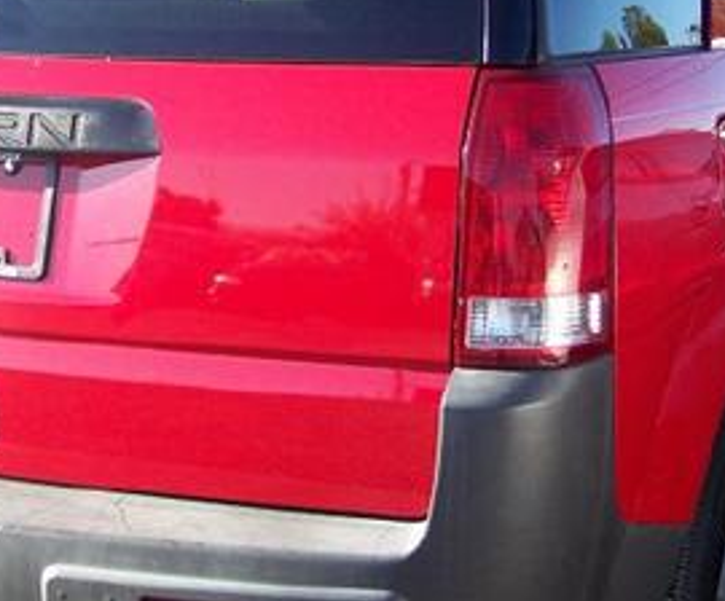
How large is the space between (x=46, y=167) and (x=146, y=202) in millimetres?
173

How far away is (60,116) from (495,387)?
0.77m

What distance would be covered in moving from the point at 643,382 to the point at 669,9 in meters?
0.76

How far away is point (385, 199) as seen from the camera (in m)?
2.58

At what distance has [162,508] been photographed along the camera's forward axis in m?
2.72

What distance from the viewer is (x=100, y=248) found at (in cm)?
270

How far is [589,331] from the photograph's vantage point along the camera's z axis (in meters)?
2.62

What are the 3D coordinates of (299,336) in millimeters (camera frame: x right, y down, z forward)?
(-91, 52, 2626)

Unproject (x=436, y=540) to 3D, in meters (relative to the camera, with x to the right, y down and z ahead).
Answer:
(0.10, 0.34, 2.57)

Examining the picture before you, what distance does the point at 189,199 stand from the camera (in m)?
2.66

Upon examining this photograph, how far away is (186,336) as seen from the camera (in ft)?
8.78

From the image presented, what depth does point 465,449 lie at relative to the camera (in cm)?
254

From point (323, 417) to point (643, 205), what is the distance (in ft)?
1.90

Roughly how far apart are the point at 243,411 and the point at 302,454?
0.11m

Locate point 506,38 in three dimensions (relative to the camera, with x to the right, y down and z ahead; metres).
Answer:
(0.21, -0.38, 2.62)

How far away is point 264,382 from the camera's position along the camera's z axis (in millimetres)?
2644

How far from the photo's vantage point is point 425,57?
2634 millimetres

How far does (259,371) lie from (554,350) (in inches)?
16.8
